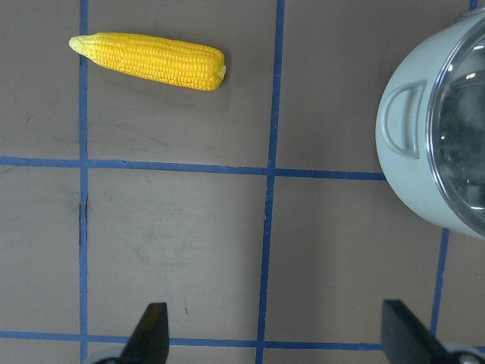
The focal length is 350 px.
Checking alignment with the lid: does the arm go left or right? Use a full sentence.
Answer:
Compared with the jaws, the lid is off to the right.
Vertical misalignment, gripper frame, to the lid: how much and which way? Use a full sentence.
Answer:
Viewed through the wrist-mounted camera, the lid is displaced vertically from the gripper's boresight by 4.6 centimeters up.
What's the distance from my viewpoint to the lid? Use a full sentence.
Answer:
From the lens, the lid is about 41.1 centimeters away.
